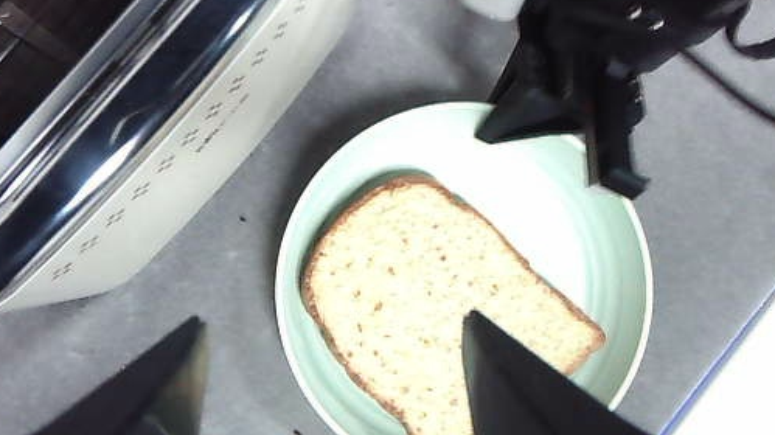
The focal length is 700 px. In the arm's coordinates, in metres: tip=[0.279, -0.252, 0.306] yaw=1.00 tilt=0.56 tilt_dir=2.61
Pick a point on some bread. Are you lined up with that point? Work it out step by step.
Bread: at (409, 260)
Spot straight below the gripper: (352, 316)
Gap right in the image: about 0.030 m
Gap up in the image: about 0.029 m
Image right, in the arm's axes = (cos(yaw), sin(yaw)) = (cos(1.00), sin(1.00)) = (0.540, 0.841)
Image up, in the arm's axes = (-sin(yaw), cos(yaw)) = (-0.841, 0.540)
Move = gap right * image right + gap up * image up = 0.030 * (0.540, 0.841) + 0.029 * (-0.841, 0.540) = (-0.008, 0.041) m
New position = tip + move = (0.279, -0.252) + (-0.008, 0.041) = (0.271, -0.211) m
Length of the move = sqrt((-0.008)^2 + 0.041^2) = 0.042 m
Lined up (within 0.02 m)? 0.042 >= 0.02, so no
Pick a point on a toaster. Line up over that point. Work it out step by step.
Toaster: at (42, 125)
Spot straight below the gripper: (352, 316)
Gap right in the image: about -0.099 m
Gap up in the image: about 0.063 m
Image right, in the arm's axes = (cos(yaw), sin(yaw)) = (cos(1.00), sin(1.00)) = (0.540, 0.841)
Image up, in the arm's axes = (-sin(yaw), cos(yaw)) = (-0.841, 0.540)
Move = gap right * image right + gap up * image up = -0.099 * (0.540, 0.841) + 0.063 * (-0.841, 0.540) = (-0.106, -0.049) m
New position = tip + move = (0.279, -0.252) + (-0.106, -0.049) = (0.173, -0.301) m
Length of the move = sqrt((-0.106)^2 + (-0.049)^2) = 0.117 m
Lined up before moving (within 0.02 m)? 0.117 >= 0.02, so no
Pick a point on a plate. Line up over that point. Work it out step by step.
Plate: at (578, 232)
Spot straight below the gripper: (352, 316)
Gap right in the image: about 0.129 m
Gap up in the image: about 0.046 m
Image right, in the arm's axes = (cos(yaw), sin(yaw)) = (cos(1.00), sin(1.00)) = (0.540, 0.841)
Image up, in the arm's axes = (-sin(yaw), cos(yaw)) = (-0.841, 0.540)
Move = gap right * image right + gap up * image up = 0.129 * (0.540, 0.841) + 0.046 * (-0.841, 0.540) = (0.031, 0.133) m
New position = tip + move = (0.279, -0.252) + (0.031, 0.133) = (0.310, -0.119) m
Length of the move = sqrt(0.031^2 + 0.133^2) = 0.137 m
Lined up before moving (within 0.02 m)? 0.137 >= 0.02, so no
